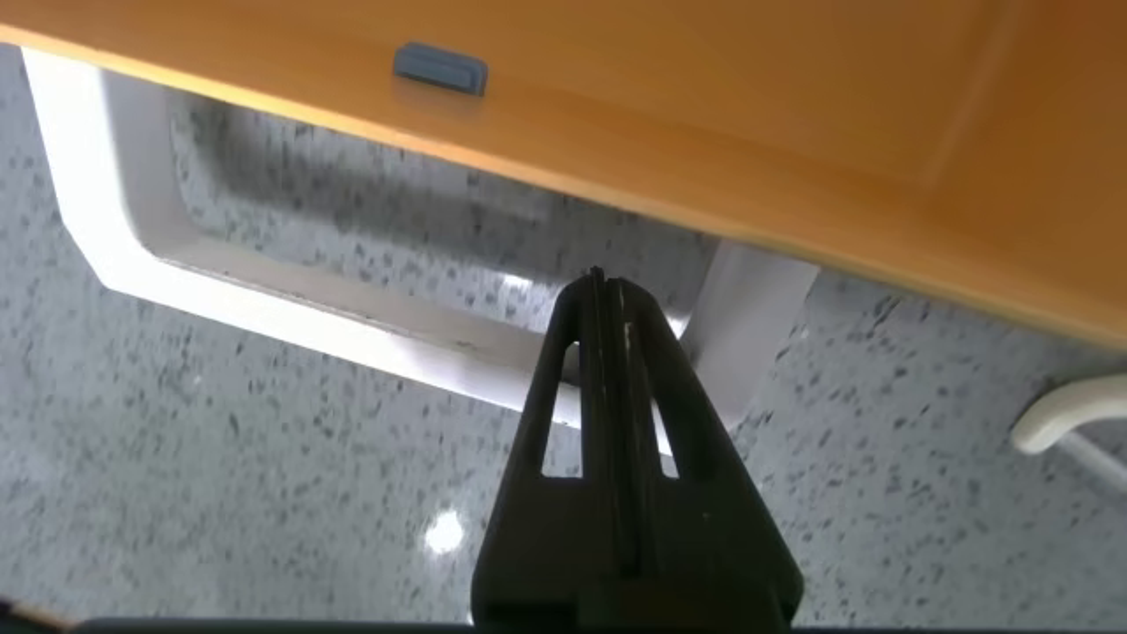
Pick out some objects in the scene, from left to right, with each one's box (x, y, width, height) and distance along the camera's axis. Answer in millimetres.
orange drawer: [0, 0, 1127, 345]; 118 mm
white plastic frame: [23, 49, 794, 379]; 115 mm
gray eraser: [393, 42, 95, 53]; 105 mm
white plastic handle: [1011, 375, 116, 118]; 135 mm

